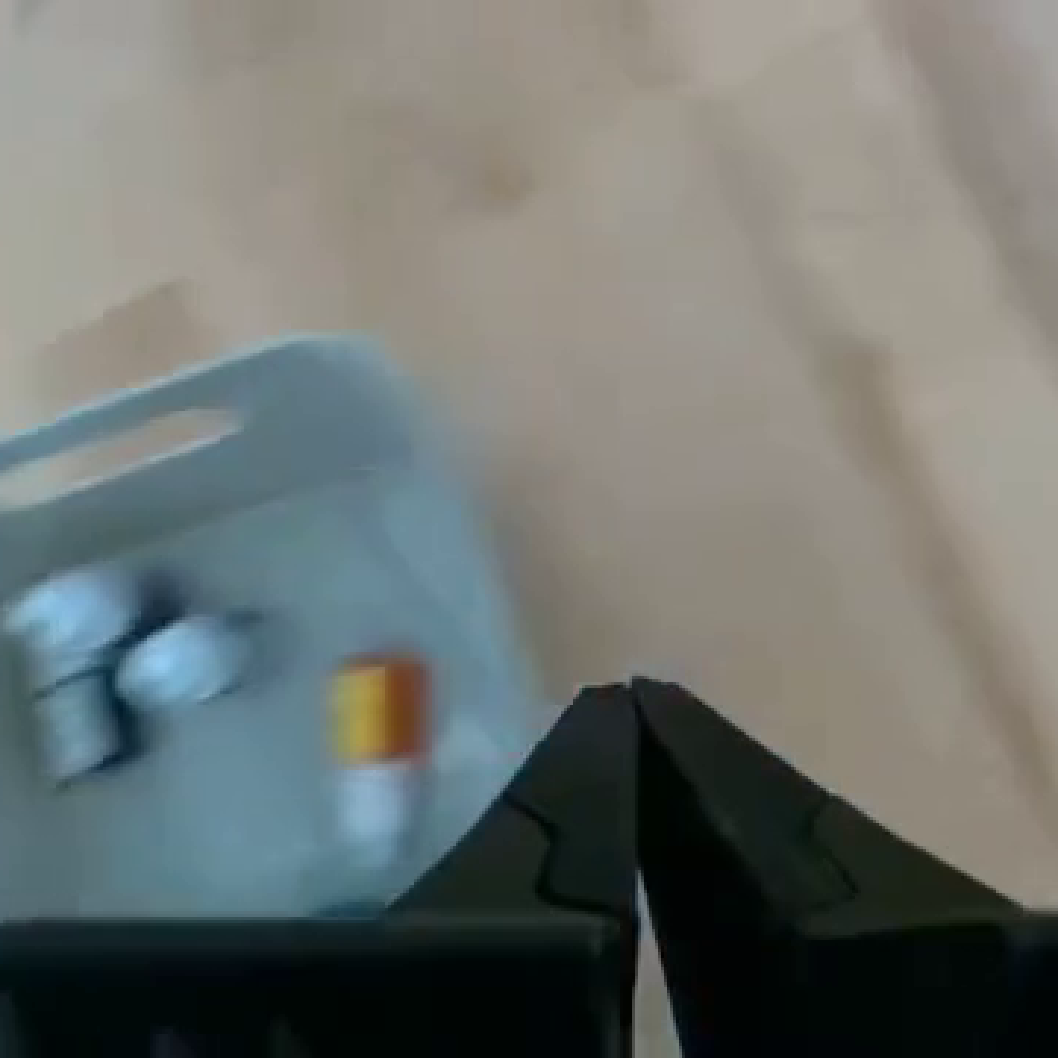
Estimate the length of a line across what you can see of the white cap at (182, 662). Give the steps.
Actual size ≈ 1.8 cm
Endpoints: (165, 627), (202, 701)
Apparent size = sqrt((202 - 165)^2 + (701 - 627)^2) = 83 px
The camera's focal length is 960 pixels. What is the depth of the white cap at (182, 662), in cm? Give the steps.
Distance = focal length * actual size / apparent size = 960 * 1.8 / 83 = 20.8 cm
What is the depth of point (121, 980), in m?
0.036
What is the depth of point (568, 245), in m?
0.234
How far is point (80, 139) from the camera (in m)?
0.248
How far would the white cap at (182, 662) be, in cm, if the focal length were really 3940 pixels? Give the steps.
Distance = focal length * actual size / apparent size = 3940 * 1.8 / 83 = 85.4 cm
